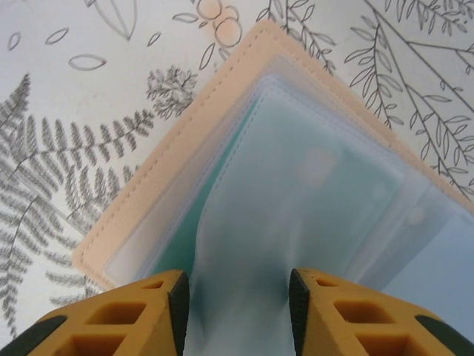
**Quick one: depth of the credit card at (172, 248) in inches? Return JSON.**
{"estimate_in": 4.1}

**How far forward is the card holder at (170, 142), measured from the fingertips along where the gripper points in inches? Return JSON.**
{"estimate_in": 1.1}

**hand lined up w/ the card holder at (170, 142) to within 1 inch? Return JSON.**
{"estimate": false}

**Sideways, where's the credit card at (172, 248) compared to the fingertips in inches? Return JSON. Count left as positive.**
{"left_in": 0.9}

